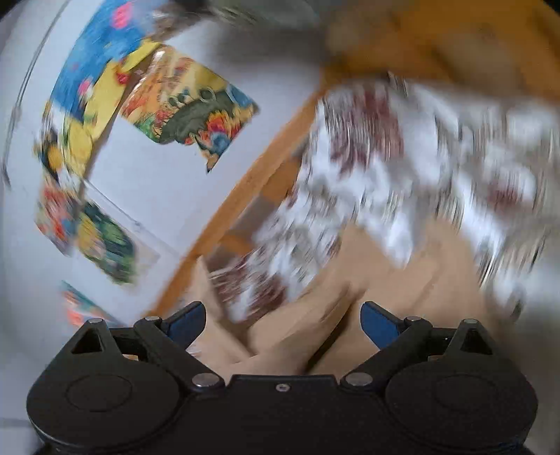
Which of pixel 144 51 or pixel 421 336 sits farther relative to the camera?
pixel 144 51

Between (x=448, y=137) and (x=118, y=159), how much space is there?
874 mm

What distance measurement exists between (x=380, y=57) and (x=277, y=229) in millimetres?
448

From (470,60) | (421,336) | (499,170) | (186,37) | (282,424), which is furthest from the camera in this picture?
(186,37)

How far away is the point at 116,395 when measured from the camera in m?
0.042

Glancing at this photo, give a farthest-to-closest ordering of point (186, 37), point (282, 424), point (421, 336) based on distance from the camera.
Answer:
point (186, 37) → point (421, 336) → point (282, 424)

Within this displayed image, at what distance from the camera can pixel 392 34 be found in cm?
23.8

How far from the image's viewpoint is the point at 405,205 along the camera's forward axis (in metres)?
0.287

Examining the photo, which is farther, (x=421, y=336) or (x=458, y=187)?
(x=458, y=187)

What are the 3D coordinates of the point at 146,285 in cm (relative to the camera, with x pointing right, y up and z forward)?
(-52.9, -17.0, 89.8)

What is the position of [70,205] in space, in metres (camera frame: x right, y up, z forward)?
(-0.827, 0.137, 0.757)

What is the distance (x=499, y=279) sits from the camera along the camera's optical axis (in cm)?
11.6

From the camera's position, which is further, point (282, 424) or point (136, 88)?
point (136, 88)

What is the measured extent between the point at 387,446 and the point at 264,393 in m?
0.030

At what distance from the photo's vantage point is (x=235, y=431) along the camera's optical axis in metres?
0.040

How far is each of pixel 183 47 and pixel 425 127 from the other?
26.48 inches

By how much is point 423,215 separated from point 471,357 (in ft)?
0.741

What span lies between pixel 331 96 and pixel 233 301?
1.800 feet

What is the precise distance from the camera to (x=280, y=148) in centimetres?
62.1

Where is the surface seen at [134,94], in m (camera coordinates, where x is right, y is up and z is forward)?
(-0.454, 0.447, 0.607)

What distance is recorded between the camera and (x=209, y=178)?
0.728 meters

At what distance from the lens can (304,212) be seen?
1.700 feet

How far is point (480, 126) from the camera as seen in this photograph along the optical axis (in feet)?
0.617
